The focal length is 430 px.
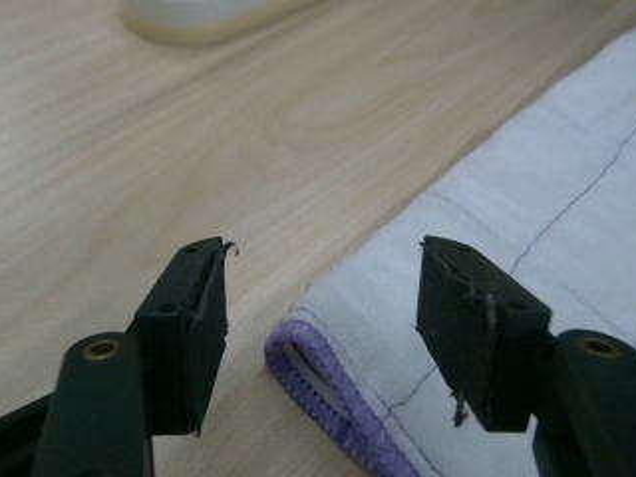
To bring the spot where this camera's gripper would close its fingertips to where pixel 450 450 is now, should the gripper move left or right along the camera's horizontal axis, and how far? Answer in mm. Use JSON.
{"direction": "right", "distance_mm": 34}

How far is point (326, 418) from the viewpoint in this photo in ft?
0.42

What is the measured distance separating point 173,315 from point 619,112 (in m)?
0.22

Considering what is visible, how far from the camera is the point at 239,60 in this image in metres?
0.21

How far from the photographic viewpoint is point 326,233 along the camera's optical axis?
164mm

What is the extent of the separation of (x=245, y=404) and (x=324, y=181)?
91mm

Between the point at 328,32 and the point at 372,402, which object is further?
the point at 328,32

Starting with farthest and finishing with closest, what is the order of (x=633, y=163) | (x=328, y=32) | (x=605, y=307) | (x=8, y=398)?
(x=328, y=32) → (x=633, y=163) → (x=605, y=307) → (x=8, y=398)

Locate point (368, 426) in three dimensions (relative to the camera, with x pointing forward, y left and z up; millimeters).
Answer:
(119, -14, -51)

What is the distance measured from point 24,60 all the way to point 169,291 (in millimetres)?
180

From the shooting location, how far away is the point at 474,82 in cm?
22.7

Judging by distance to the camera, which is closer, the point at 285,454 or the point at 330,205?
the point at 285,454

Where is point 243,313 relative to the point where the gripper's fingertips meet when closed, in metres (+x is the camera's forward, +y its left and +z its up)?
(0.028, 0.027, -0.017)

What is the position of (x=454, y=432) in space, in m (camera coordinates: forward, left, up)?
(0.117, -0.036, -0.052)

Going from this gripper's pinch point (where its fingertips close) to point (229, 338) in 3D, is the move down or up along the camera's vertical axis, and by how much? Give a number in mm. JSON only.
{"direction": "down", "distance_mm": 25}

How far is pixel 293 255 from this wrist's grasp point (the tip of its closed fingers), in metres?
0.04

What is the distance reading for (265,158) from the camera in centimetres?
17.9

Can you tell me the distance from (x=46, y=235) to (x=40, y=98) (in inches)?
2.83

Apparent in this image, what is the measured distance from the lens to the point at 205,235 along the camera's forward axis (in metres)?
0.15

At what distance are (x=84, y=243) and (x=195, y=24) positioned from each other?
119mm

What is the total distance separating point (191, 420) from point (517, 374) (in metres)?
0.06

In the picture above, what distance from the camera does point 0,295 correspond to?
0.431 feet

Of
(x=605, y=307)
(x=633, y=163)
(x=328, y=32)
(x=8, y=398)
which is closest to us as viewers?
(x=8, y=398)

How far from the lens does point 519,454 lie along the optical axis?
10.5cm

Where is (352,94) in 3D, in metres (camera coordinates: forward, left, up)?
(0.208, -0.016, 0.069)

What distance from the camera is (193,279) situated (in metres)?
0.08

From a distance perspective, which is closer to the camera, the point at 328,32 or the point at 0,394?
the point at 0,394
